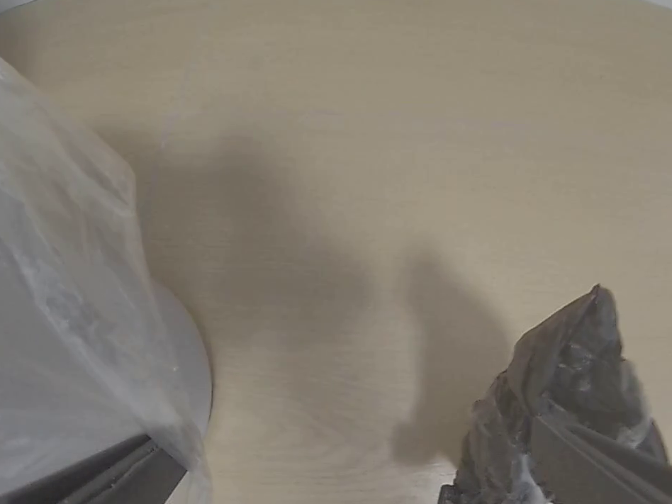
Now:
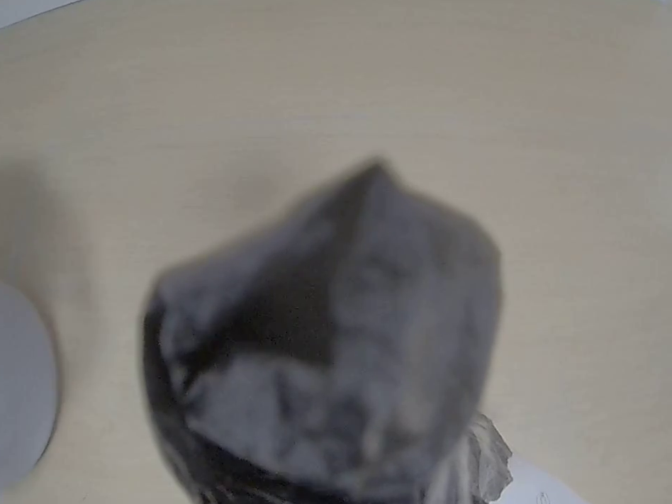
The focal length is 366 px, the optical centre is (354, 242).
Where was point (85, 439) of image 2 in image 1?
[240, 443]
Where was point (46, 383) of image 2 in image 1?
[186, 384]
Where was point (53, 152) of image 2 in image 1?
[175, 124]
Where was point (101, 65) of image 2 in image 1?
[223, 36]
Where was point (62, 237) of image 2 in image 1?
[199, 220]
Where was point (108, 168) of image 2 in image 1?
[254, 149]
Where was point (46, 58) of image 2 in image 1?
[146, 22]
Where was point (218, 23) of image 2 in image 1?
[357, 9]
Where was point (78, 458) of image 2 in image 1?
[230, 465]
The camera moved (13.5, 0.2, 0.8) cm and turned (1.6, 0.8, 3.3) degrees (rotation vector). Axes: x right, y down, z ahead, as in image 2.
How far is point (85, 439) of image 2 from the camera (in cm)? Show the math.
In image 1: (240, 443)
Lens distortion: too large to triangulate
Depth by eye: about 22.7 cm
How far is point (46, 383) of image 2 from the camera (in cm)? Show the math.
In image 1: (186, 384)
Lens distortion: too large to triangulate
Depth by eye: about 23.8 cm
